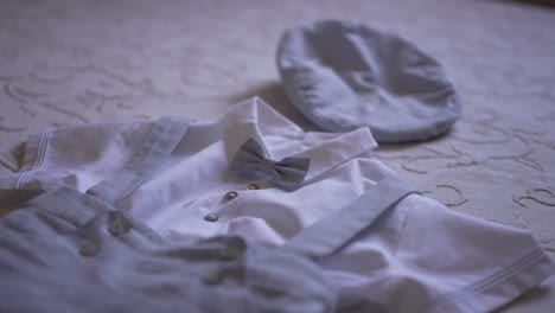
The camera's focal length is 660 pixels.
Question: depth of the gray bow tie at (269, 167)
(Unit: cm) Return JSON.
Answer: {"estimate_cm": 51.7}

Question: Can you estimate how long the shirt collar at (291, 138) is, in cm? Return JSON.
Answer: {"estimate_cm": 12.9}

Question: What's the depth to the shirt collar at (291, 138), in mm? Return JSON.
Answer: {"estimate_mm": 575}

